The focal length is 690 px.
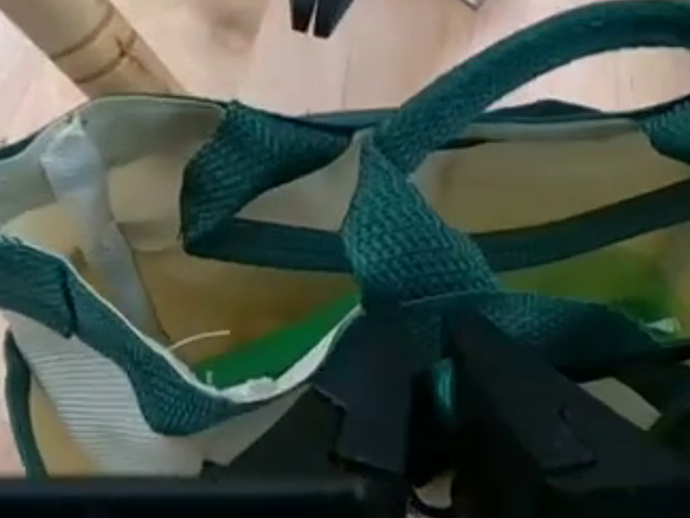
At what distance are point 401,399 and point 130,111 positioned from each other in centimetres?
9.3

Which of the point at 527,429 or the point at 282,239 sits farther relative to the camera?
the point at 282,239

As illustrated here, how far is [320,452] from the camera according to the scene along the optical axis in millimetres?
64

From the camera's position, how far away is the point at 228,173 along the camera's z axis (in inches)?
5.61

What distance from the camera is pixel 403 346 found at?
89 millimetres

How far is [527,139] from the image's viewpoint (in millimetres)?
144

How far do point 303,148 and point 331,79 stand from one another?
20.3 centimetres

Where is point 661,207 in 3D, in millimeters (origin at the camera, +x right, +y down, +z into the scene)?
(70, -11, 151)

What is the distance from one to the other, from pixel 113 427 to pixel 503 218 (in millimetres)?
90

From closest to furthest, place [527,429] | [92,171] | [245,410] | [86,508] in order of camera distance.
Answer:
[86,508] → [527,429] → [245,410] → [92,171]

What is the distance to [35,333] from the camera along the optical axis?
124mm

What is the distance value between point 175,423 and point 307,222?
5.3cm

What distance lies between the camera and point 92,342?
0.389 ft

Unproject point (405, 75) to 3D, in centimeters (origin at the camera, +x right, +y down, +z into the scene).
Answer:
(3.1, -9.2, 34.0)

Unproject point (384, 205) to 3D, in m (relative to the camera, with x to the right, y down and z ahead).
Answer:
(0.007, -0.009, 0.113)

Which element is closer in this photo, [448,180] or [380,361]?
[380,361]

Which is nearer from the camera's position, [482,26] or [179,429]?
[179,429]

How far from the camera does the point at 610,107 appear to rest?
34.4 centimetres

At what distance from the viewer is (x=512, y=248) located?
0.150 metres

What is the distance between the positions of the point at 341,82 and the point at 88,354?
0.242 meters

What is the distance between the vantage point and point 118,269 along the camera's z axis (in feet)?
0.495

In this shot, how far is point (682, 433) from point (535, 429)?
5.2 cm

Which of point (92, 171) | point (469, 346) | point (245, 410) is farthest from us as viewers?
point (92, 171)
